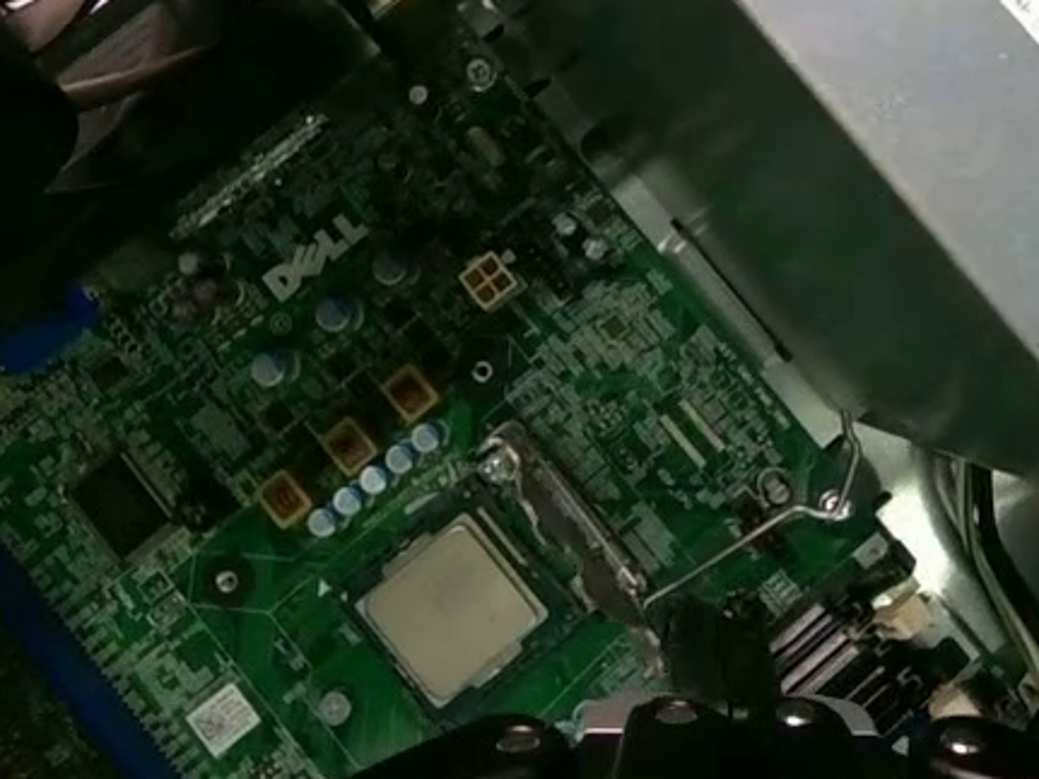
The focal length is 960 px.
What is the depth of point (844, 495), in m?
0.22
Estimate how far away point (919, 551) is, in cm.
23.1
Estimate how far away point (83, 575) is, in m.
0.22
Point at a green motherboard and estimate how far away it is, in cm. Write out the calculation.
Location: (396, 425)
Edge pixels: (116, 687), (657, 252)
Size in the image = sqrt((657 - 116)**2 + (687 - 252)**2) = 694 px
True size ~ 16.0 cm
Depth = focal length * true size / size in the image = 960 * 16.0 / 694 = 22.1 cm
